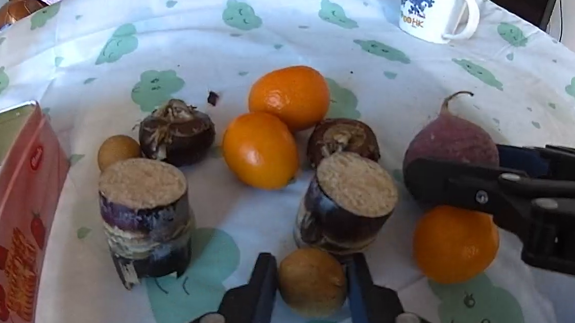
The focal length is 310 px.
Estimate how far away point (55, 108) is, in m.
0.189
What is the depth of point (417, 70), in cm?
27.2
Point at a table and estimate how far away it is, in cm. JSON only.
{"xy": [268, 14], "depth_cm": 33.7}
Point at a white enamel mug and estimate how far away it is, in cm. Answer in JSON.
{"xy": [437, 1], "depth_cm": 30.6}
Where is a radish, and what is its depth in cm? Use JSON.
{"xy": [448, 141], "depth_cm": 12.9}
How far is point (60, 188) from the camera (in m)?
0.139
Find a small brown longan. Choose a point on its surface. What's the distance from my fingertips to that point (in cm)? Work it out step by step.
Where the fingertips would meet: at (310, 265), depth ≈ 13.1 cm
Small brown longan: at (313, 282), depth ≈ 10.4 cm
Forward = object depth − fingertip depth = 10.4 − 13.1 = -2.7 cm
Right of the fingertips ≈ 0.1 cm
Down from the fingertips ≈ -0.1 cm
Distance = √(forward² + right² + down²) = √((-2.7)² + 0.1² + (-0.1)²) = 2.7 cm
